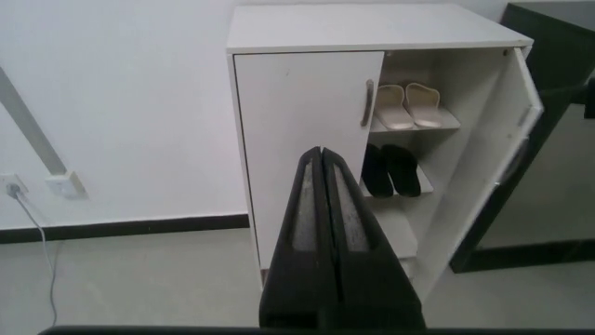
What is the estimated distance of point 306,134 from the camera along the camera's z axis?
0.55 meters

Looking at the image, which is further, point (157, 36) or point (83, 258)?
point (83, 258)

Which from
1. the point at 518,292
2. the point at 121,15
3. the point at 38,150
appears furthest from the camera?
the point at 518,292

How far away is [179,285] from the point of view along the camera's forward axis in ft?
3.07

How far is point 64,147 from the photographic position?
0.81 meters

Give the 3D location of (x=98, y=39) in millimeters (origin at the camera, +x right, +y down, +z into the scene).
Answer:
(-426, -283, 653)

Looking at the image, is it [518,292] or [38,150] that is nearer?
[38,150]

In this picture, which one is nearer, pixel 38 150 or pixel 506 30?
pixel 506 30

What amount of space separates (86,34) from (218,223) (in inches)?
25.46

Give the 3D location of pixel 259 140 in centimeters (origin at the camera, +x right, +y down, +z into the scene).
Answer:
(-6.4, -5.4, 53.9)

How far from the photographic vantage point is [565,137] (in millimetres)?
631

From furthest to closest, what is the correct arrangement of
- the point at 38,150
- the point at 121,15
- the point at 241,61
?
the point at 38,150
the point at 121,15
the point at 241,61

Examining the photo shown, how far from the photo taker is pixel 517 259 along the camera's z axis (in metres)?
0.98

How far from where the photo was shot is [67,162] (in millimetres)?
839

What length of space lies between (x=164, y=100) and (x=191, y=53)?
5.61 inches

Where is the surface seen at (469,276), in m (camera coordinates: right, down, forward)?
(0.557, 0.340, 0.981)

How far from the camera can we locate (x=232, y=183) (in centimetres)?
95.3

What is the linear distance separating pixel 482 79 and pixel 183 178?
31.38 inches

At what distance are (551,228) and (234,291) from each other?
96.8cm

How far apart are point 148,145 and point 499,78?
823mm

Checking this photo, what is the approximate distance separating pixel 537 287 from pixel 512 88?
80.3 centimetres

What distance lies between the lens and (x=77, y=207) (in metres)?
0.95

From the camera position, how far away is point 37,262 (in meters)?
0.98
